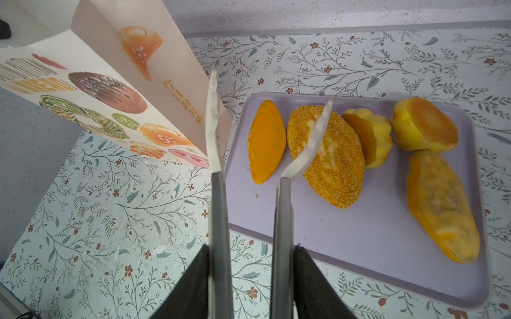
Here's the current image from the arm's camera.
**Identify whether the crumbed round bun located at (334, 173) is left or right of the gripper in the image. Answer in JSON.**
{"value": "right"}

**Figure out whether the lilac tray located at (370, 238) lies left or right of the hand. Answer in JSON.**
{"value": "right"}

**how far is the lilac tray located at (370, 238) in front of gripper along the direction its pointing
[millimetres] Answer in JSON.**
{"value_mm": 119}

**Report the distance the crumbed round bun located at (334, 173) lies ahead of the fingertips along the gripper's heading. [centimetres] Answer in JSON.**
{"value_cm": 14.9}

